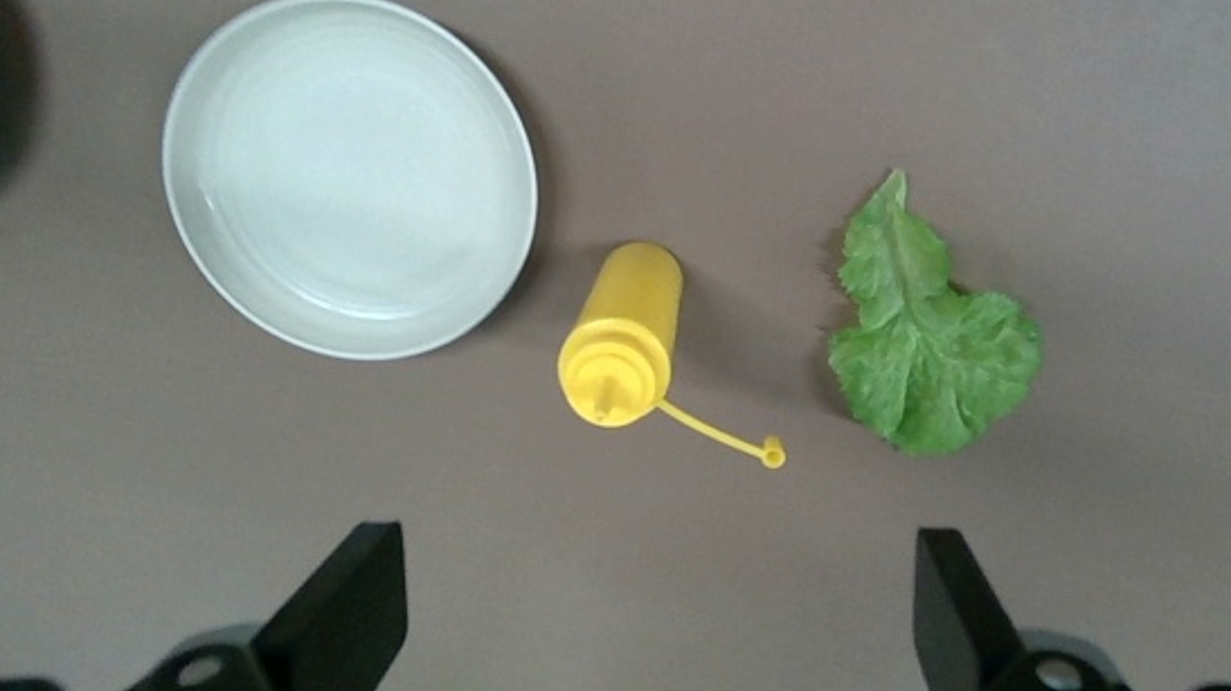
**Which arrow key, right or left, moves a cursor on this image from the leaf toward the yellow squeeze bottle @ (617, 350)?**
Left.

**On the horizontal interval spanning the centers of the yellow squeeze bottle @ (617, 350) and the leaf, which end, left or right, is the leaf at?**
Right.

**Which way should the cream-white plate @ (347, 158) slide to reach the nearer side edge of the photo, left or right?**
Left.

